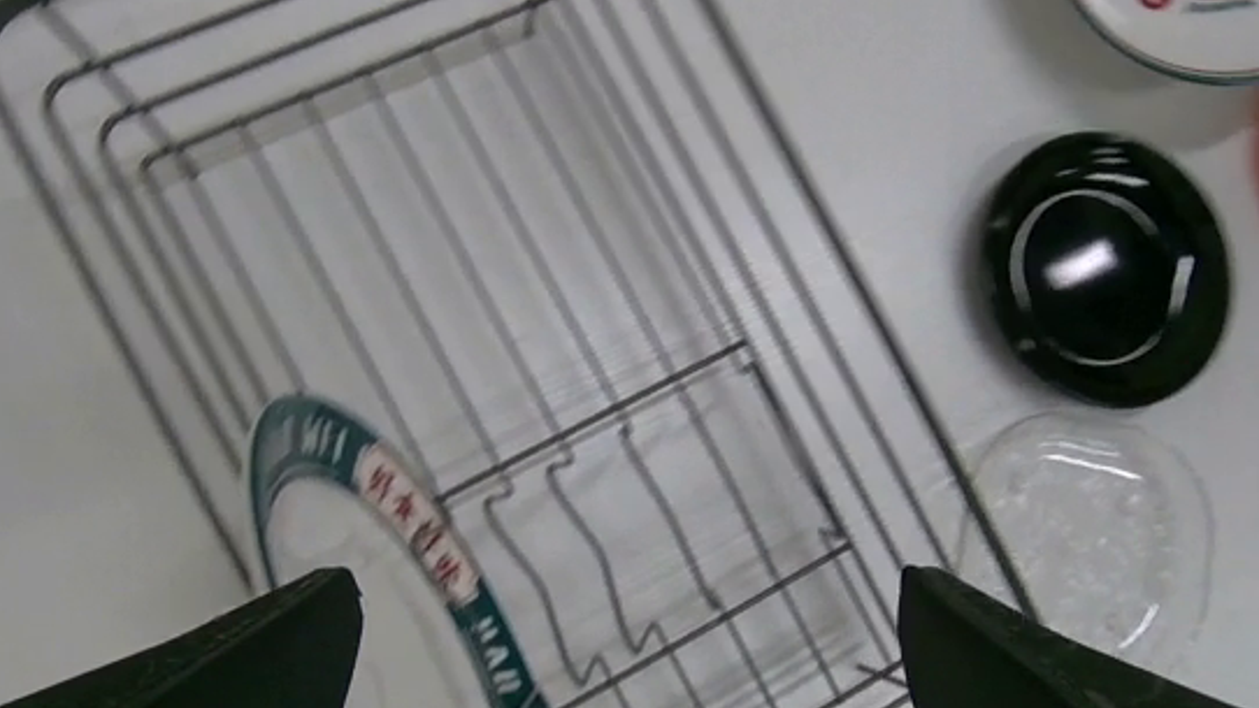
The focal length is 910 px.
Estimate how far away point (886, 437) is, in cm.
46.3
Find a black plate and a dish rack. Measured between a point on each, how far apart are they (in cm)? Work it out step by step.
Black plate: pixel (1102, 244), depth ≈ 48.7 cm
Dish rack: pixel (461, 179), depth ≈ 43.5 cm
Gap across the image ≈ 33.4 cm
Depth gap = 48.7 − 43.5 = 5.2 cm
Straight-line distance = √(gap across the image² + depth gap²) = √(33.4² + 5.2²) = 33.8 cm
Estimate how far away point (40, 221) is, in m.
0.402
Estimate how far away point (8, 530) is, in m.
0.390
